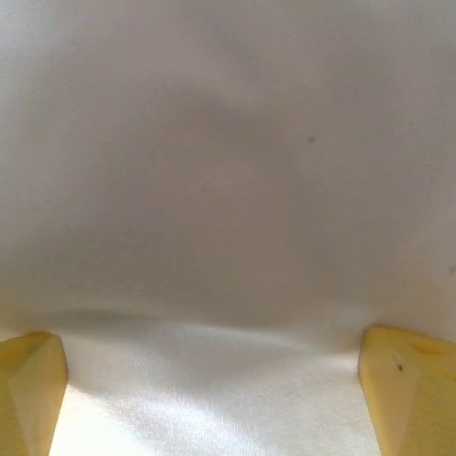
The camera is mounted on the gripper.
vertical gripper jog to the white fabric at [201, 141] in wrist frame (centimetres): up 4.3
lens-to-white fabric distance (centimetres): 8.4
